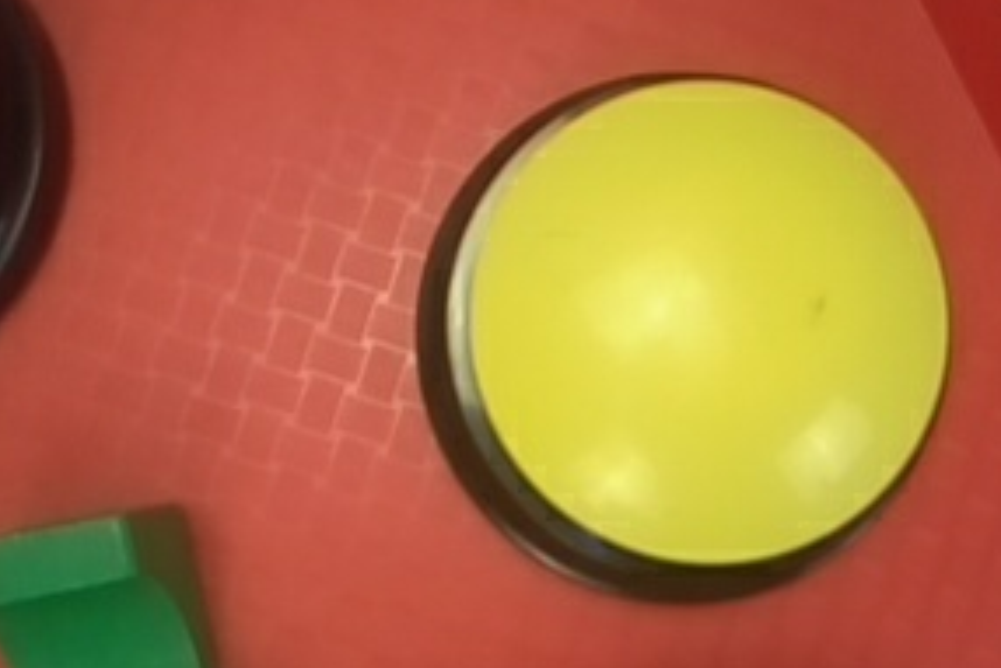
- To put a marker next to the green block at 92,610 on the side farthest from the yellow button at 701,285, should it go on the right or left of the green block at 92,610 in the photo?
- left
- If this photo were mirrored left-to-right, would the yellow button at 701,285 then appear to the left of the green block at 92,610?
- yes
